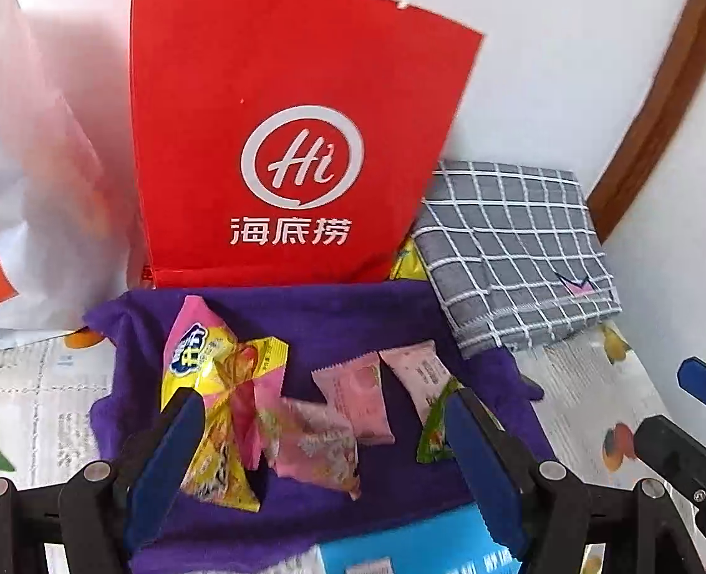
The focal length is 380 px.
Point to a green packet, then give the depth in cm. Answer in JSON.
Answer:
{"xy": [433, 423], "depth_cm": 28.7}

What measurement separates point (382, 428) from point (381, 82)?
0.247 m

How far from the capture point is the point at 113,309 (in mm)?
260

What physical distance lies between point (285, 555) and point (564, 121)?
582 mm

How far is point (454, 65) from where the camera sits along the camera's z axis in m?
0.230

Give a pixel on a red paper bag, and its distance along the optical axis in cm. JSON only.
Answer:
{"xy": [295, 140], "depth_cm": 23.8}

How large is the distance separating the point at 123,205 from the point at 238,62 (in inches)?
6.82

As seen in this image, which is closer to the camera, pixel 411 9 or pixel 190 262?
pixel 411 9

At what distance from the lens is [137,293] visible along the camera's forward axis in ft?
0.912

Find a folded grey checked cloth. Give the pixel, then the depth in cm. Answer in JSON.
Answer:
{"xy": [513, 258], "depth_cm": 41.5}

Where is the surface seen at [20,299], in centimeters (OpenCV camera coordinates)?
(-24.0, 0.8, 20.0)

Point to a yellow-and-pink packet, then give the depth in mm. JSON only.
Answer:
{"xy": [207, 358], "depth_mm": 226}

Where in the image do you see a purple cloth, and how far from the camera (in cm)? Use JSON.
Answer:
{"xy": [332, 321], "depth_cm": 34.9}

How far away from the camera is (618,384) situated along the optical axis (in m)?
0.406

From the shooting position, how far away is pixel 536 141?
1.522 feet

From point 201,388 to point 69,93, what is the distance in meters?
0.269

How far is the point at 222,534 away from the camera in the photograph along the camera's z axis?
7.82 inches

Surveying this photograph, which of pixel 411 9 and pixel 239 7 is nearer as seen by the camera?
pixel 239 7

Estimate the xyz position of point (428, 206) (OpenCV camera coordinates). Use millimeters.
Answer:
(83, -87, 407)

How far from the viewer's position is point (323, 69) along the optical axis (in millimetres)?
206

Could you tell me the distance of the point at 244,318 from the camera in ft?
1.034

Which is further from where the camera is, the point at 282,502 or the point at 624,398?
the point at 624,398
